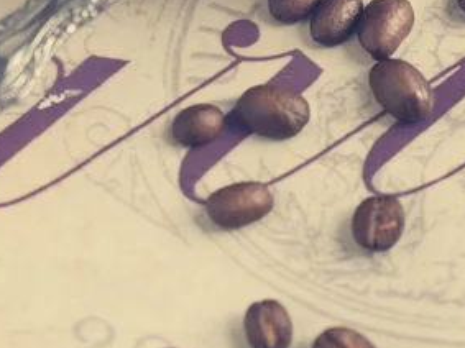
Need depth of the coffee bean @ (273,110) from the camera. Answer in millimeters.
around 312 millimeters

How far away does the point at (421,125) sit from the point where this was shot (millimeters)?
around 317 millimeters

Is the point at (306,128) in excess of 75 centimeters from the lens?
no

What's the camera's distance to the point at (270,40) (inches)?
around 12.8 inches

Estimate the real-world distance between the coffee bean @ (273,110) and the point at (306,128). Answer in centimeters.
around 0.8 centimeters

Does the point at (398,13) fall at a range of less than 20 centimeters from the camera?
no

